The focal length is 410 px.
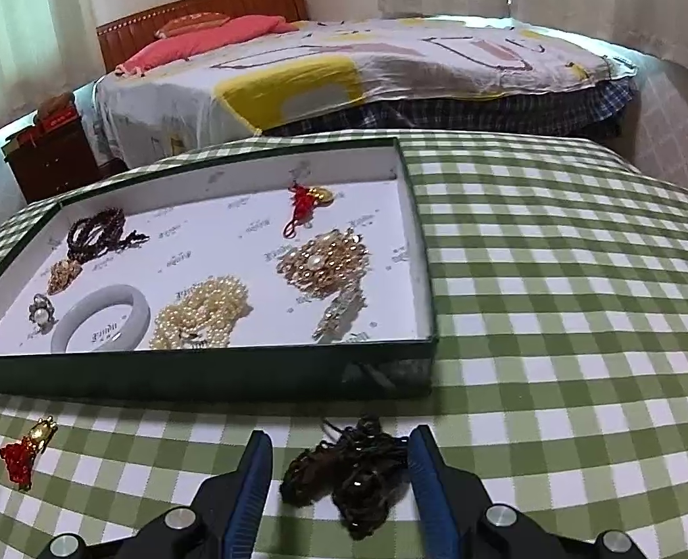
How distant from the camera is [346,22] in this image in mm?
2077

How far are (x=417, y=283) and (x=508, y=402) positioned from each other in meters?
0.074

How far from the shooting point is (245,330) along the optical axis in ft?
0.654

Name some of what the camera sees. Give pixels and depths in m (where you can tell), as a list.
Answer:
- dark bead bracelet [352,479]
- white bangle [105,317]
- green checked cloth [615,317]: 0.181 m
- gold brooch [325,261]: 0.219 m
- dark green tray [193,375]: 0.152 m

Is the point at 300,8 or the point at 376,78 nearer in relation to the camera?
the point at 376,78

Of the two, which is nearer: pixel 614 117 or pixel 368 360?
pixel 368 360

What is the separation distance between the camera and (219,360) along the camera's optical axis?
144 mm

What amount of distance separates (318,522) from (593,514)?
0.335 feet

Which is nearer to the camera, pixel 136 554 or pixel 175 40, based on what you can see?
pixel 136 554

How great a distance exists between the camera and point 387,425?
0.150 m

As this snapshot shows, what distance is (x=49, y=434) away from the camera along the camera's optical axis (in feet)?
0.510

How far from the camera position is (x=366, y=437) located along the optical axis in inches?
5.36

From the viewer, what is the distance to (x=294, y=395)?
159mm

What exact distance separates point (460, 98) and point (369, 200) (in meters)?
0.541

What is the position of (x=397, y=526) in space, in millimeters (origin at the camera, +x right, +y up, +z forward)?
(19, -83, 117)

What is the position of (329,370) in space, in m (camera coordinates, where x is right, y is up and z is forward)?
(-0.005, -0.033, 0.146)

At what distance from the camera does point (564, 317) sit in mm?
185

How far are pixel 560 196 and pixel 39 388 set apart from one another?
1.257 ft
